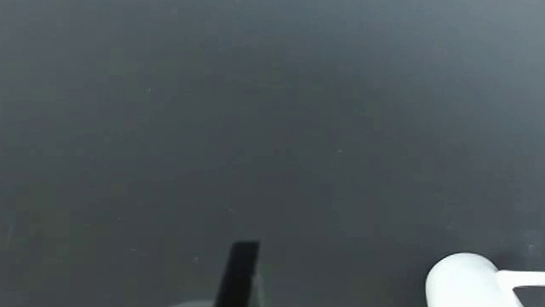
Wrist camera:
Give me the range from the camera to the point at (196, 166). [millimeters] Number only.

542

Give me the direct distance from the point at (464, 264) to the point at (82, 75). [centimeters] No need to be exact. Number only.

36

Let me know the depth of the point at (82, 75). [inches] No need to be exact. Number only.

21

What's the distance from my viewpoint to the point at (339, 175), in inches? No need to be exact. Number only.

21

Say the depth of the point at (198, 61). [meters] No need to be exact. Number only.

0.51

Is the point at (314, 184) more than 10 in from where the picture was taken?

Yes.

